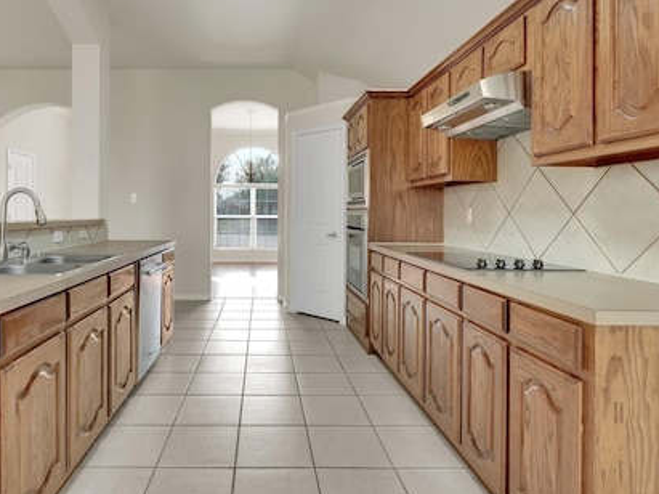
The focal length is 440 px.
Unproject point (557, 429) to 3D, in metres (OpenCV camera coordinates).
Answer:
(0.65, 0.53, 1.47)

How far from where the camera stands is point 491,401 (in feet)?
6.06

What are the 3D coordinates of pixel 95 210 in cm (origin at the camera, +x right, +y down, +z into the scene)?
(-204, -31, 357)

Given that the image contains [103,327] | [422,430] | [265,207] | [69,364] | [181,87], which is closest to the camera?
[69,364]

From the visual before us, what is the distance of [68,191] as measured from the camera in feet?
27.3

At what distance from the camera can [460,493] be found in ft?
6.43

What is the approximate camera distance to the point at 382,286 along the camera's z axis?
333 cm

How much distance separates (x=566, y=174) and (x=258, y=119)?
23.3ft

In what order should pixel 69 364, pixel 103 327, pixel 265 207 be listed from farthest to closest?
pixel 265 207, pixel 103 327, pixel 69 364

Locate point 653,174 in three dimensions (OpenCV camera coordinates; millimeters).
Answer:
(1172, -280, 1813)

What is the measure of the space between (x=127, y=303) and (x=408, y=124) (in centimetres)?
256

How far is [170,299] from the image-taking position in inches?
137

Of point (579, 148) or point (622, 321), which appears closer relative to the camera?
point (622, 321)

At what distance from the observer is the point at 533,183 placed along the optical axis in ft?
8.31

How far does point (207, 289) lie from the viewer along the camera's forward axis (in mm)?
5439

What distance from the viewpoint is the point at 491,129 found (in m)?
2.54

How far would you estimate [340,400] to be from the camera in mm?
2750

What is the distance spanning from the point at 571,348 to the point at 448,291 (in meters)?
0.83

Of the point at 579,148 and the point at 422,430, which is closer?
the point at 579,148

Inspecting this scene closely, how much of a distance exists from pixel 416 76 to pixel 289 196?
6.21ft

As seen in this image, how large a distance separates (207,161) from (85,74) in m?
1.98

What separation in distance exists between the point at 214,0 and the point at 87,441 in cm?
343

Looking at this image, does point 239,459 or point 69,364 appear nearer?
point 69,364
